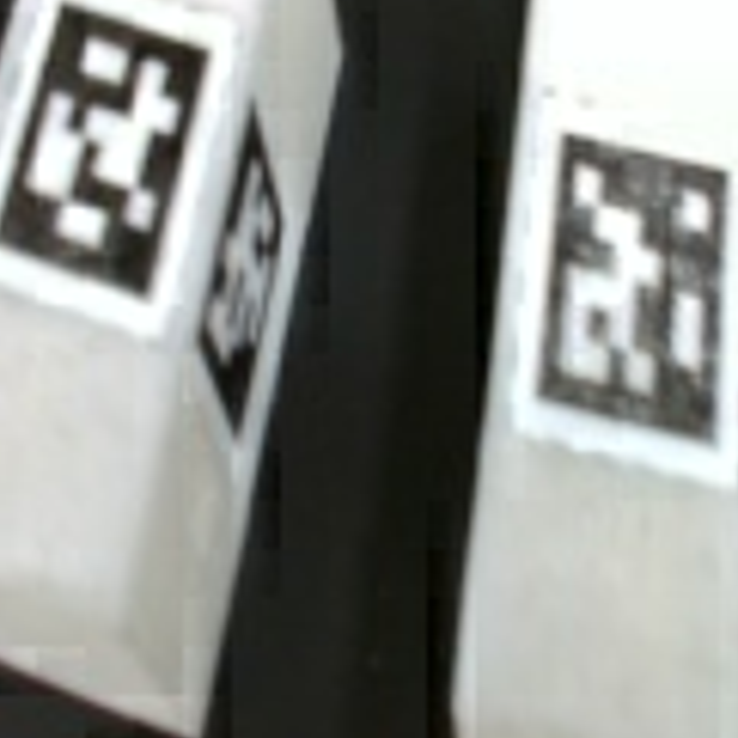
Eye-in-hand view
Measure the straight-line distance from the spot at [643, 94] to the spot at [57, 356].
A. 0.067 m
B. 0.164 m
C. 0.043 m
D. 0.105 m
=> A
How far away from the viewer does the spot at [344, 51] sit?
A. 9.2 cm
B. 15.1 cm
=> B
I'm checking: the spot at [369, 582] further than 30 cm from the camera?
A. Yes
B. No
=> B
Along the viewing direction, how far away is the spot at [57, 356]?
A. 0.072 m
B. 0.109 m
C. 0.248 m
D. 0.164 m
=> B
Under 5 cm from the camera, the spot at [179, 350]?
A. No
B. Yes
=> A
